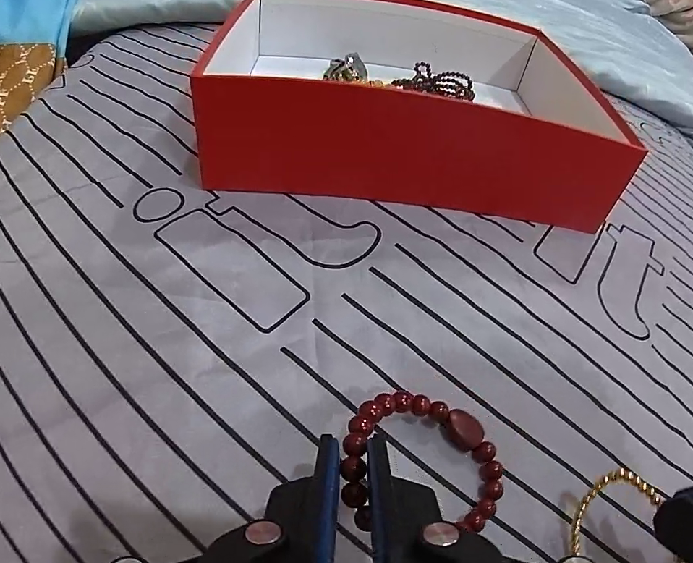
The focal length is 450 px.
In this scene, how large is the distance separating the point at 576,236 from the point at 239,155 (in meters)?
0.19

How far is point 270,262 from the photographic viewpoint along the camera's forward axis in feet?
0.63

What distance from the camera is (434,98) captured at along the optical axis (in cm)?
17.5

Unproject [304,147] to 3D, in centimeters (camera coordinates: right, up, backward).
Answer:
(-1.9, 6.2, -19.8)

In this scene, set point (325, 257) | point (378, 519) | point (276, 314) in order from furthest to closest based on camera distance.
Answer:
point (325, 257) > point (276, 314) > point (378, 519)

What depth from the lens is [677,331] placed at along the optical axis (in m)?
0.20

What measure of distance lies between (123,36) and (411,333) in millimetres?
391

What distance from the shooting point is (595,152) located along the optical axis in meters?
0.19

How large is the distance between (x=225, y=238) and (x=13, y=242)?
0.11 metres

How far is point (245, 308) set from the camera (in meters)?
0.18

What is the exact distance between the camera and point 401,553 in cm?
6.9

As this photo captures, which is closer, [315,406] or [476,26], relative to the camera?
[315,406]

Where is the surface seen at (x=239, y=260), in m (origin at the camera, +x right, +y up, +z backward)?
(-0.047, 0.009, -0.190)

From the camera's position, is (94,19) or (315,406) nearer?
(315,406)

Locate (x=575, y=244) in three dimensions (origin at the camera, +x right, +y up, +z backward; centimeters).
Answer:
(13.0, 2.4, -23.0)

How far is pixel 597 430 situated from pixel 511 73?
0.979ft

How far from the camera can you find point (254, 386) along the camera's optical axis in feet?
0.51

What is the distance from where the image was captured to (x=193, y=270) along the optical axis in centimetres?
18.4

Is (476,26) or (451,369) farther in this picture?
(476,26)

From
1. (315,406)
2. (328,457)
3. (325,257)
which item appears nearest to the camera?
(328,457)

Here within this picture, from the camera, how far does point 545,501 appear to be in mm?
141

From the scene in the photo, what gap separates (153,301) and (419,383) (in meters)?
0.11

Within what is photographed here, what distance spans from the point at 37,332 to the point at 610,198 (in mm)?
292
